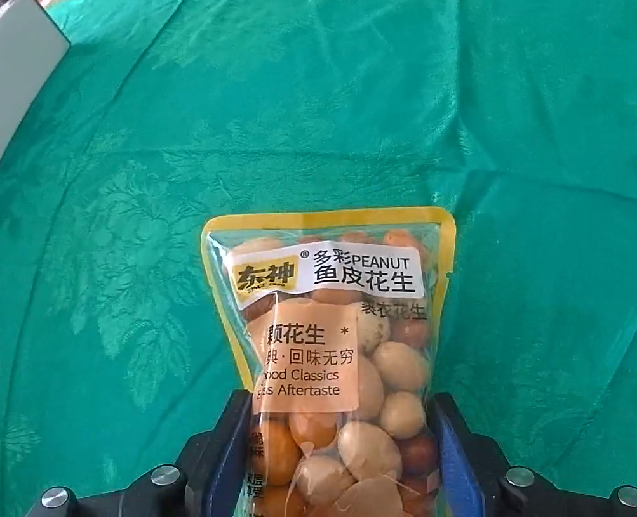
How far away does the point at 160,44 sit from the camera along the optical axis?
26.1 centimetres

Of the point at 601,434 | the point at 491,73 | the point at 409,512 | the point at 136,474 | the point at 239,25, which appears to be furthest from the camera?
the point at 239,25

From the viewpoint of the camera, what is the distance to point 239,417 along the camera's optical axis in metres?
0.094

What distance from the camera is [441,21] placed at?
0.674 feet

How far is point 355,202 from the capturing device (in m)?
0.166

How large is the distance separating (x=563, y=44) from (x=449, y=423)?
235 mm

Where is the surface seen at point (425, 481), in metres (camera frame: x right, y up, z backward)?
(0.028, -0.059, -0.089)

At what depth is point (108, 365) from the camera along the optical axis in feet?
0.535

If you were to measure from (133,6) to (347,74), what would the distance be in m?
0.295

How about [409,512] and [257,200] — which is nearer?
[409,512]

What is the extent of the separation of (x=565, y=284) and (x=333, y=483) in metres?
0.116

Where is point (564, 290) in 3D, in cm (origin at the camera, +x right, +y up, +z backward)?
(9.7, -1.1, -13.2)

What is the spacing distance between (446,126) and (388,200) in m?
0.050

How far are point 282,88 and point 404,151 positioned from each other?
82 millimetres

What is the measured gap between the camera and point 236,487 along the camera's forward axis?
0.083 meters

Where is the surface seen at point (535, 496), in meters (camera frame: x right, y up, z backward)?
(0.044, -0.047, -0.059)

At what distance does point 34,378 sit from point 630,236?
31.3 cm

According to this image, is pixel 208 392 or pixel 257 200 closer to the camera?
pixel 208 392

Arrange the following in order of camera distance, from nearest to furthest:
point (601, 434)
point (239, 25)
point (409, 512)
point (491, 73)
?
point (409, 512) → point (601, 434) → point (491, 73) → point (239, 25)

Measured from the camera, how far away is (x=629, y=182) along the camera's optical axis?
142 millimetres

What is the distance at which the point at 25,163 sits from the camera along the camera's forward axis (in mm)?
252

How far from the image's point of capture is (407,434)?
9.4 centimetres
